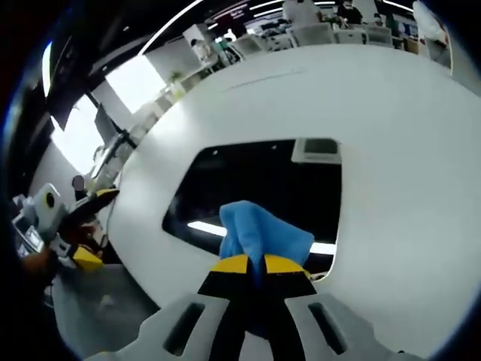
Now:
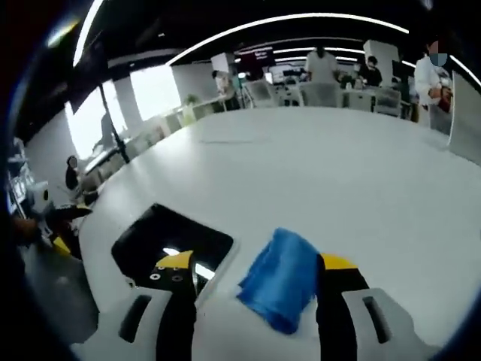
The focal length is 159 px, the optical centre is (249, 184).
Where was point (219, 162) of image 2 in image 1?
[257, 95]
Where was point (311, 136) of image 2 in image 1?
[334, 63]
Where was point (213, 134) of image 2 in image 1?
[226, 83]
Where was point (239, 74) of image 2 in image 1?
[216, 39]
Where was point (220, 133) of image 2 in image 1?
[235, 80]
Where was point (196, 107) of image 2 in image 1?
[183, 81]
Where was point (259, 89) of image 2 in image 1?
[246, 43]
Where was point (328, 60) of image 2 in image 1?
[308, 5]
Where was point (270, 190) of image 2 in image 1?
[333, 102]
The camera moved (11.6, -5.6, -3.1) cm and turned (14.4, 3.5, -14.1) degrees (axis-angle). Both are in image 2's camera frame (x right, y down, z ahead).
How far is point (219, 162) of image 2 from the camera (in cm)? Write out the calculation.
Match in image 1: (257, 95)
Lens distortion: too large to triangulate
Depth by eye ≈ 41.1 cm
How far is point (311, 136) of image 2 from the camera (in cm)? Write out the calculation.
Match in image 1: (334, 63)
Lens distortion: too large to triangulate
Depth by eye ≈ 44.9 cm
